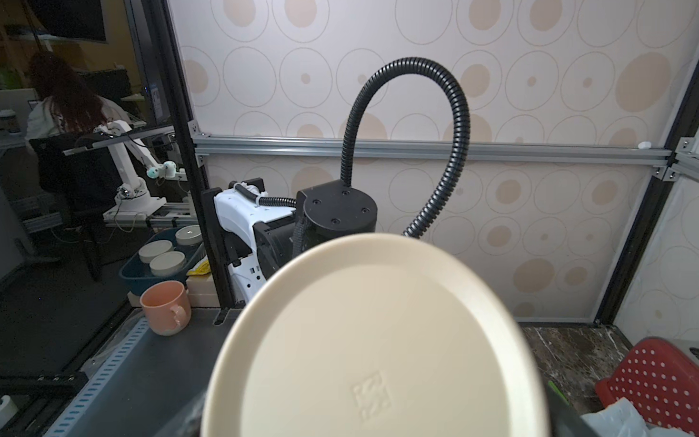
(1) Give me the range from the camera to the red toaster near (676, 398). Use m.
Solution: It's roughly 0.469 metres from the lens.
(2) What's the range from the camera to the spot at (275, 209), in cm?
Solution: It's about 37.7 centimetres away.
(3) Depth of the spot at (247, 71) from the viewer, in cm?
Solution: Close to 63.4 centimetres.
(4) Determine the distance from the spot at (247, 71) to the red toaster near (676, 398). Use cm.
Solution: 90.6 centimetres or so.
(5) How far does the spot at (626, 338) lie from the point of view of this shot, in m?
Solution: 0.773 metres.
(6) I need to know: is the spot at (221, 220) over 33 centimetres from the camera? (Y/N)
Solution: Y
